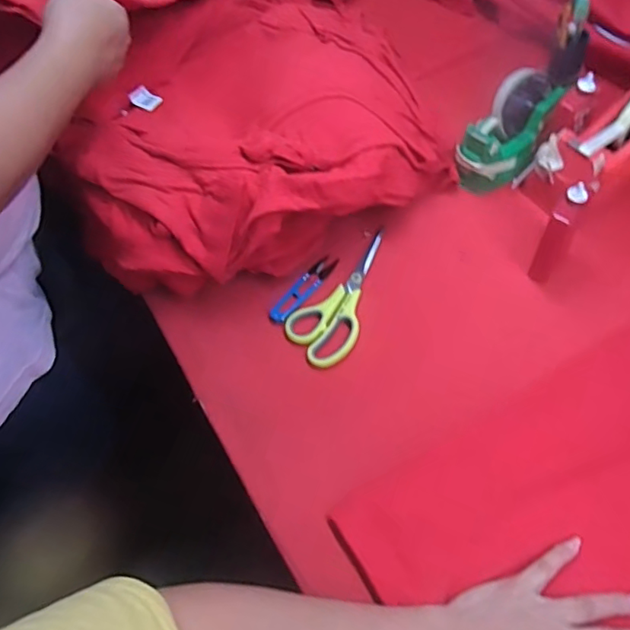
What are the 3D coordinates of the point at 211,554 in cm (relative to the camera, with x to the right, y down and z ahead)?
(-23.5, 53.8, 126.1)

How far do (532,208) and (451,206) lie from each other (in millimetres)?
93

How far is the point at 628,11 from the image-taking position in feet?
2.165

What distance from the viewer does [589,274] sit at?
1.878 ft

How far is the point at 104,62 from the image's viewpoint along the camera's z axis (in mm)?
510

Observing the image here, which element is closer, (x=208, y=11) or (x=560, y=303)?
(x=560, y=303)

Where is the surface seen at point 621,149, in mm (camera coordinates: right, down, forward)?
(327, -178, 576)

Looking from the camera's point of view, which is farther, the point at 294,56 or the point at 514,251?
the point at 294,56

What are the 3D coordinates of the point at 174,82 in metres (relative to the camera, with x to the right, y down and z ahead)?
(-0.188, -0.312, 0.711)

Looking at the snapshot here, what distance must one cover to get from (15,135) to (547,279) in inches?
20.30

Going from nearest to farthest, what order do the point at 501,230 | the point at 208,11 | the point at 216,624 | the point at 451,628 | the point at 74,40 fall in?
1. the point at 216,624
2. the point at 451,628
3. the point at 74,40
4. the point at 501,230
5. the point at 208,11

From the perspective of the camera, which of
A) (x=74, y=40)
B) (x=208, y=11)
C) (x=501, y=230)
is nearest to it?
(x=74, y=40)

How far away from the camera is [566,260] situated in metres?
0.580

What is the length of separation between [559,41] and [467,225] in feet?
0.755

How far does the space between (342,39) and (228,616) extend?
64.9 cm

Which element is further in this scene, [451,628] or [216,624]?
[451,628]

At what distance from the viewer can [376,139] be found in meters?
0.579

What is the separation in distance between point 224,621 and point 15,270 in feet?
1.317

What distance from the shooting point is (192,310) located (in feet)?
1.874

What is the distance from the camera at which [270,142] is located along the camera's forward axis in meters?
0.561

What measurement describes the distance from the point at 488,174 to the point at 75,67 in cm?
45.4

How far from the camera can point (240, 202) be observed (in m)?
0.530

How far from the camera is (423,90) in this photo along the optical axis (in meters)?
0.732
